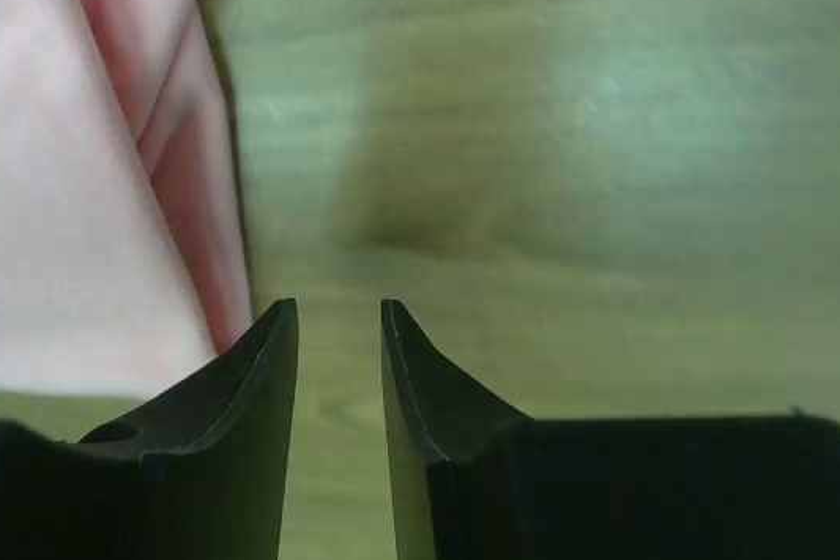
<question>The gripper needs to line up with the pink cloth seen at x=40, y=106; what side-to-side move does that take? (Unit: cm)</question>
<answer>left 6.3 cm</answer>
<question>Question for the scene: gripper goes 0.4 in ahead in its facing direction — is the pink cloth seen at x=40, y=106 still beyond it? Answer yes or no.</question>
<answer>yes</answer>
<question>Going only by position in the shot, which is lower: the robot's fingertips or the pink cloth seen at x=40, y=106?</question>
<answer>the robot's fingertips</answer>
